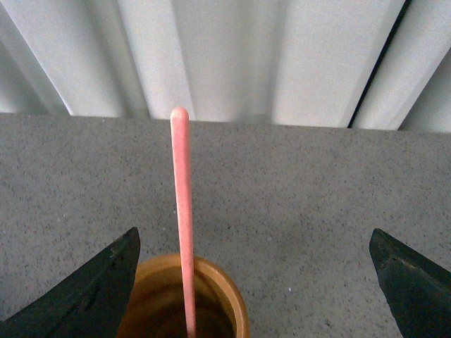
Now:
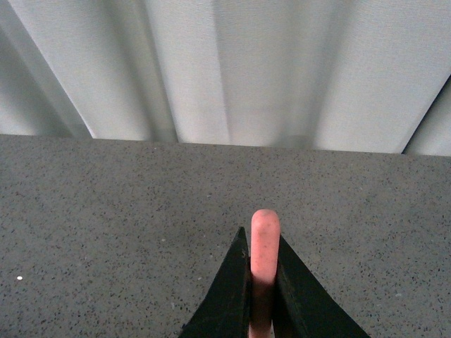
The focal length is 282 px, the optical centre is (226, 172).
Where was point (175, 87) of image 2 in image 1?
[144, 66]
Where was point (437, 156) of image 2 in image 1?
[375, 129]
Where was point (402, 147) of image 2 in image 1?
[345, 120]
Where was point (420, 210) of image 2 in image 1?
[355, 173]
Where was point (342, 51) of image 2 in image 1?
[284, 34]
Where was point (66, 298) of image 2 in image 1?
[47, 247]
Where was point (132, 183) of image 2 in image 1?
[107, 153]
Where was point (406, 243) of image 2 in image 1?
[340, 199]
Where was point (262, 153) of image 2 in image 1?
[224, 127]
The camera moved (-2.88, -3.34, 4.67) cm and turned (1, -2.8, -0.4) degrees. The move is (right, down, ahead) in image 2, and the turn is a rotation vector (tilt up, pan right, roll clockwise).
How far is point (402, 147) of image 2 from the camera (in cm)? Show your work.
Same point in image 1: (345, 120)
Lens distortion: small
Without the rotation = (345, 120) rotated by (-1, 2.8, 0.4) degrees = (362, 125)
Parallax in x = 362 - 402 = -40 px
Pixels from centre = 362 - 226 = 136 px
Depth = (focal length * move right - pixels from centre * move ahead) / parallax = (282 * (-2.88) - 136 * 4.67) / (-40) = (-812.16 - 635.12) / (-40) = -1447.28 / (-40) = 36.2 cm
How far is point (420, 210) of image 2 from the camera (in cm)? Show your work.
Same point in image 1: (355, 173)
Lens distortion: small
Without the rotation = (355, 173) rotated by (-1, 2.8, 0.4) degrees = (372, 179)
Parallax in x = 372 - 420 = -48 px
Pixels from centre = 372 - 226 = 146 px
Depth = (focal length * move right - pixels from centre * move ahead) / parallax = (282 * (-2.88) - 146 * 4.67) / (-48) = (-812.16 - 681.82) / (-48) = -1493.98 / (-48) = 31.1 cm
